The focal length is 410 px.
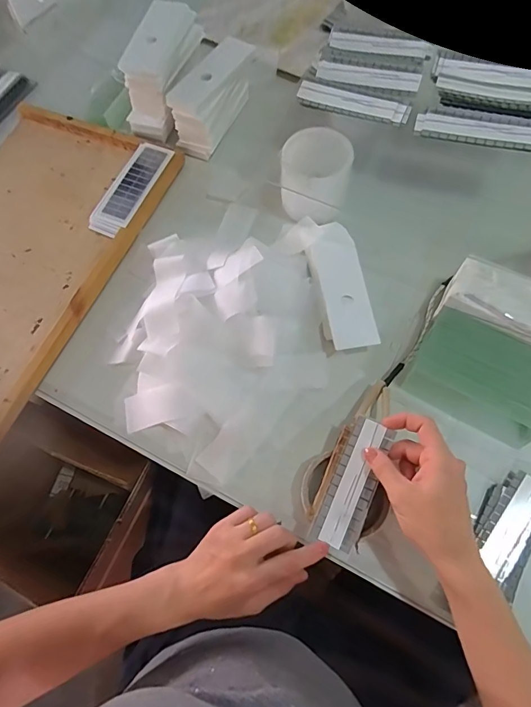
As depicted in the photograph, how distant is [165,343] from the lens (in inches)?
18.43

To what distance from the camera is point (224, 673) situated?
1.149ft

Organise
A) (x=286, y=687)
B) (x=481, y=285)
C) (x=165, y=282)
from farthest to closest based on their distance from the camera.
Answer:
(x=165, y=282) > (x=481, y=285) > (x=286, y=687)

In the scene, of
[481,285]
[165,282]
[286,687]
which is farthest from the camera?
[165,282]

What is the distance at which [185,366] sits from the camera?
1.516 feet

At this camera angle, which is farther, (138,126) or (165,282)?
(138,126)

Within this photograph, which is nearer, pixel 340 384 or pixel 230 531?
pixel 230 531

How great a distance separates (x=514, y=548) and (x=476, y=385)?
16.6 cm

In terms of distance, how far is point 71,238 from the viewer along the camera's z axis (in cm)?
57.7

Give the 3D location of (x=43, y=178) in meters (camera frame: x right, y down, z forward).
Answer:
(-0.336, -0.264, 0.621)

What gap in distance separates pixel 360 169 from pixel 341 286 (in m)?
0.221

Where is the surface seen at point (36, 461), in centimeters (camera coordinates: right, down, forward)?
(-44.9, 21.2, 80.8)

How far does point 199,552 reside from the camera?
39.3 cm

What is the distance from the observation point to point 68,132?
2.119 feet

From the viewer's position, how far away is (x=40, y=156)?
25.16 inches

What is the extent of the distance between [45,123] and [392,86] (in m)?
0.539

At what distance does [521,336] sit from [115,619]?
1.594 ft

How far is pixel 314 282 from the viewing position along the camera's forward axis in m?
0.511

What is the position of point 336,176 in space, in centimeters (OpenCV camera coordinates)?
(8.8, -21.9, 50.9)

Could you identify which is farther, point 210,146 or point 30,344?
point 210,146

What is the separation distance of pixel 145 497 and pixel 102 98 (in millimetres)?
676

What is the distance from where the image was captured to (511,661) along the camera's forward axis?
30.1 centimetres

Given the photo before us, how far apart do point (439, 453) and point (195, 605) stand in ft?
0.847
